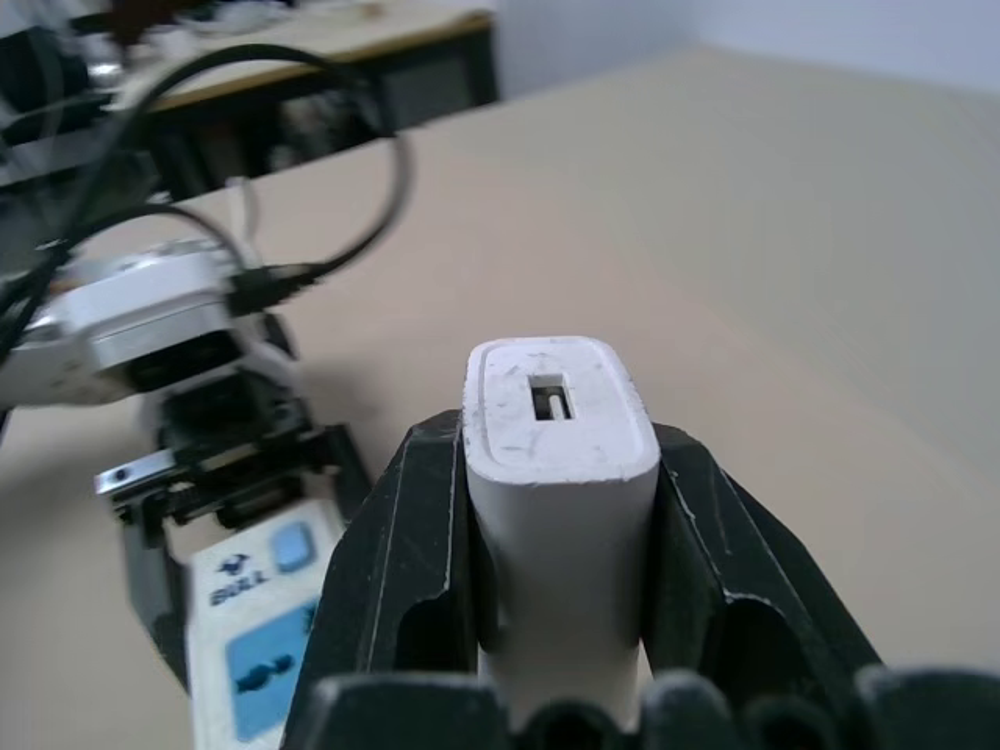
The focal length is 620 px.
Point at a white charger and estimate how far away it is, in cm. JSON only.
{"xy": [560, 441], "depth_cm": 7.1}
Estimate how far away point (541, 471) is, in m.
0.066
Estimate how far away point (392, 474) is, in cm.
7.2
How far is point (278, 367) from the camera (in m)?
0.258
